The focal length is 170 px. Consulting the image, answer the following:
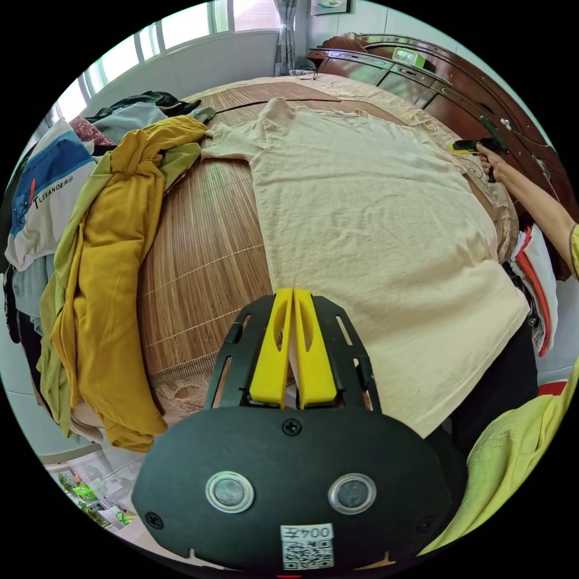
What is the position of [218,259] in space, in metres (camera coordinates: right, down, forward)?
(-0.117, -0.055, 0.247)

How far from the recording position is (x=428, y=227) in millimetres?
272

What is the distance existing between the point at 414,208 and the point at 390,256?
6.57 inches

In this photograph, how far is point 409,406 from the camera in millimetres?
185

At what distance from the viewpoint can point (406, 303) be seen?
227 millimetres

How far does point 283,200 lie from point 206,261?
17.0 centimetres

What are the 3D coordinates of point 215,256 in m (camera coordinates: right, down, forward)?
(-0.123, -0.060, 0.249)

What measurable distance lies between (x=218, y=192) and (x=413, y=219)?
403 millimetres

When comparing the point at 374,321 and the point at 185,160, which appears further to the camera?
the point at 185,160

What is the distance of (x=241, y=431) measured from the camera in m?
0.044

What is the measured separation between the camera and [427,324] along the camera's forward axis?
21.9 centimetres

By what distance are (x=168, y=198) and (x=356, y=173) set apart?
441mm

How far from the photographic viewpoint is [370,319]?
0.220 meters

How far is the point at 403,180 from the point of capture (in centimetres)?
31.5

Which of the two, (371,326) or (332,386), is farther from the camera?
(371,326)

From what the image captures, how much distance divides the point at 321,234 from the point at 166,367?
0.314 m

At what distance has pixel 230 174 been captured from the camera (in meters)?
0.311

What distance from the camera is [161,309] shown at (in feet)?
0.730

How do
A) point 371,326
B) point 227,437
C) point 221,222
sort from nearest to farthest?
point 227,437, point 371,326, point 221,222

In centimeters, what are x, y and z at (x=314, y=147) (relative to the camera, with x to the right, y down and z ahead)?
(5.5, -37.9, 33.8)

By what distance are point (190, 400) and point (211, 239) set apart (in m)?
0.258

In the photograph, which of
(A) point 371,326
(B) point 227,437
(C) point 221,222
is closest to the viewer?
(B) point 227,437
